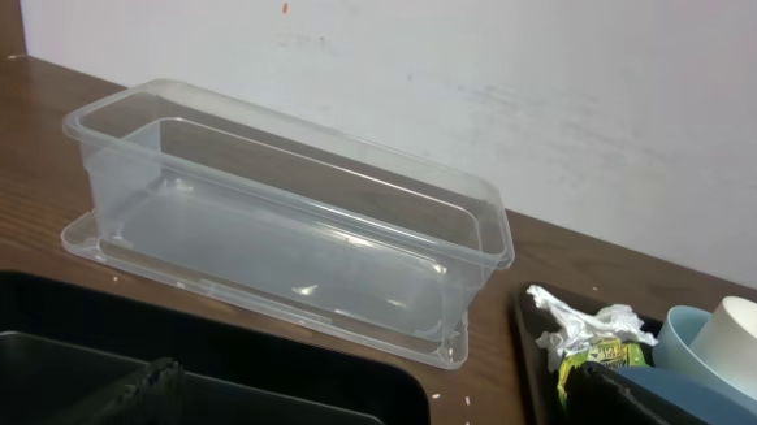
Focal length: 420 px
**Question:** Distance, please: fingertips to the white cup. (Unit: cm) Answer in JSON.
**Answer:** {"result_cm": 37.9}

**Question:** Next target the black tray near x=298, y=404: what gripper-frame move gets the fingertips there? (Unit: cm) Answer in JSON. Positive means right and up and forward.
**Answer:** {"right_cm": -4.9, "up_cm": -14.0, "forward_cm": 12.0}

